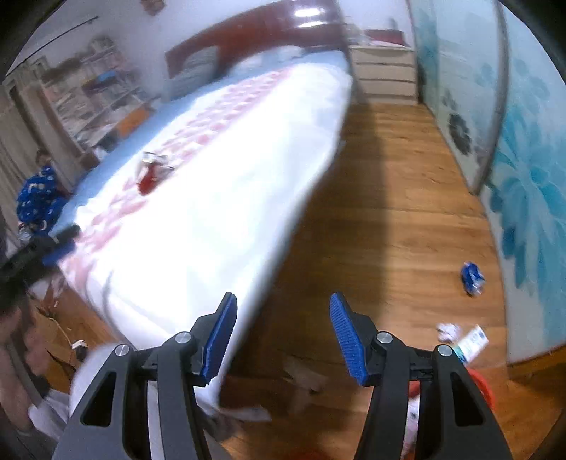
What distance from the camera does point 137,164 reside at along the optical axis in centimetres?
61.7

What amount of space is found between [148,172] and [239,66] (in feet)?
5.452

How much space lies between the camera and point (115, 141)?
1.555 meters

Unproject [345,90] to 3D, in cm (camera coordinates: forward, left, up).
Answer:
(55.4, -20.3, 48.9)

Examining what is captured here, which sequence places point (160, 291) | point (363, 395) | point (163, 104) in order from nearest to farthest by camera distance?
point (160, 291), point (363, 395), point (163, 104)

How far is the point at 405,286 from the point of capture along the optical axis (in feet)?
2.009

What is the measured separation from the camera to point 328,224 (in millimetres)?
842

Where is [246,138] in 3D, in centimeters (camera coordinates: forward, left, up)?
(34.7, 6.4, 18.2)

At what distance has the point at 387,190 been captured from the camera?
857 mm

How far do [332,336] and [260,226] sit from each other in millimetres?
510

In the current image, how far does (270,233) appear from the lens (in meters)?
0.221

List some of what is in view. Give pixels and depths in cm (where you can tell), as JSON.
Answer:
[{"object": "white paper wad", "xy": [447, 333], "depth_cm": 46.2}, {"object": "crumpled blue wrapper", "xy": [472, 278]}, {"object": "wooden floor", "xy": [389, 230], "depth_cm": 74.6}]

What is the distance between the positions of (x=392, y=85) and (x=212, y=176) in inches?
68.71

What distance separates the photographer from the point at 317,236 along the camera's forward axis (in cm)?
82.2

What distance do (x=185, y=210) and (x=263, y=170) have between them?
0.363ft

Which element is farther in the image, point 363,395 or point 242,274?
point 363,395

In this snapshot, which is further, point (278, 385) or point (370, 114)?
point (370, 114)

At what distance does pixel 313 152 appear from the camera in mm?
301
